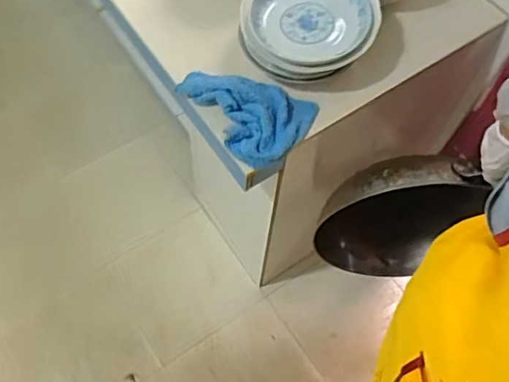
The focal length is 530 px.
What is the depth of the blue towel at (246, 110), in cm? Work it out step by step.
Endpoints: (175, 87), (299, 143)
Actual size: about 19.5 cm
Size in pixels = sqrt((299 - 175)^2 + (143 - 87)^2) = 136 px
Depth = focal length * actual size / size in pixels = 530 * 19.5 / 136 = 76.0 cm
